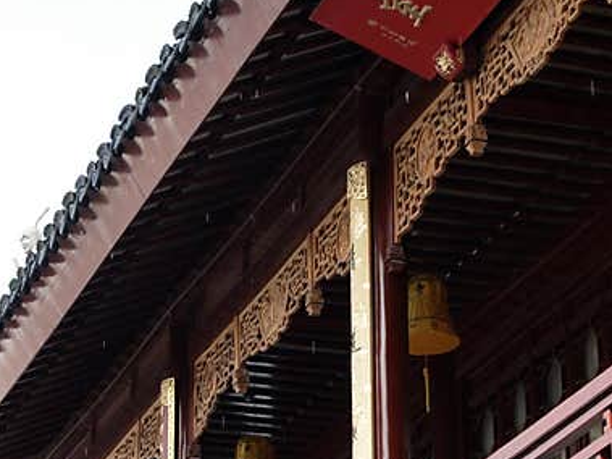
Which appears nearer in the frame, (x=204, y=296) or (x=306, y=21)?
(x=306, y=21)

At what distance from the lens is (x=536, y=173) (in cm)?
952

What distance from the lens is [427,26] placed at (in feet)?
28.3

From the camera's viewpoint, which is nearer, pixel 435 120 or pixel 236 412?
pixel 435 120

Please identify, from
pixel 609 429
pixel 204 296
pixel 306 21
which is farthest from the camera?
pixel 204 296

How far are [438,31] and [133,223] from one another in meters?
2.41

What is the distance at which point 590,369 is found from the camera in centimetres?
1046

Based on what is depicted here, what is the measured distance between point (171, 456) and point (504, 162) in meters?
3.06

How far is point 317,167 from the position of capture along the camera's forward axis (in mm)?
10126

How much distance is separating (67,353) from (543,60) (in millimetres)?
4951

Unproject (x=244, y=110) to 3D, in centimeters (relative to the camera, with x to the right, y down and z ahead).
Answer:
(-27, -53, 961)

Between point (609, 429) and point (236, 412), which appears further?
point (236, 412)

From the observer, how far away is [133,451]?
12368 millimetres

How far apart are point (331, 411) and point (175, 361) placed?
43.5 inches

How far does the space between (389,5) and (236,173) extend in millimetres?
2061

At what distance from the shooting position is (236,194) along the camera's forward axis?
10.7 m

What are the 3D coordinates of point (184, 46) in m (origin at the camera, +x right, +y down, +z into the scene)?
(-0.52, -0.78, 9.26)

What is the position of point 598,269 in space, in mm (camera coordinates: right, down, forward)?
(1407, 190, 10359)

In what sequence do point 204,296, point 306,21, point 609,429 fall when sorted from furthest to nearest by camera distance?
1. point 204,296
2. point 306,21
3. point 609,429

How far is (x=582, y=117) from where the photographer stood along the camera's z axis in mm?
9064

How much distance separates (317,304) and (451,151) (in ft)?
4.99

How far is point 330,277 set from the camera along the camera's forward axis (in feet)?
32.4

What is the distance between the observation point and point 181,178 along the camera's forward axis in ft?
33.4
